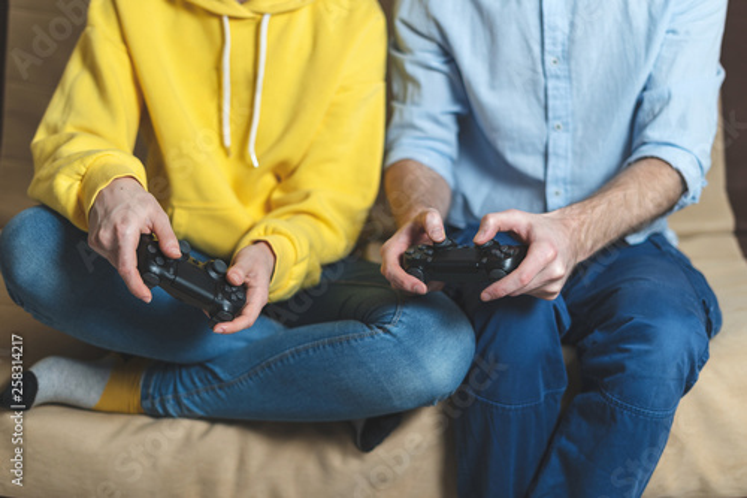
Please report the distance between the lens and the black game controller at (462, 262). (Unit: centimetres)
About 158.6 cm.

